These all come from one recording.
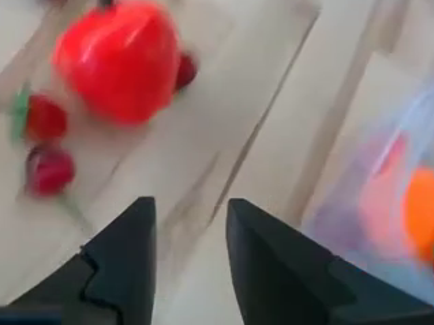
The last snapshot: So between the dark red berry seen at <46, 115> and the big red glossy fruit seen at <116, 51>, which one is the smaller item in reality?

The dark red berry

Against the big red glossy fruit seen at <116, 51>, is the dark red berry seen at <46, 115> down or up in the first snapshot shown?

Down

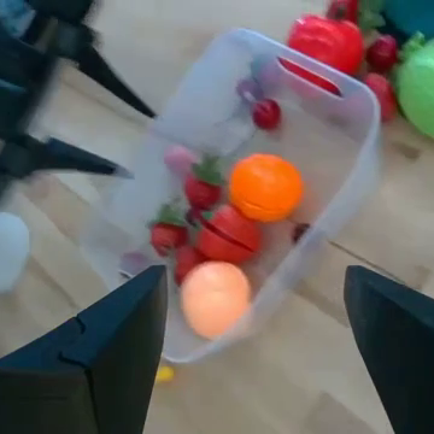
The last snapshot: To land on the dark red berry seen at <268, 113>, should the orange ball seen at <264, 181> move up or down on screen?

Up

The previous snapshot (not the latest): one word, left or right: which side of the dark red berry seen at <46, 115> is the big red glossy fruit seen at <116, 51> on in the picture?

Right

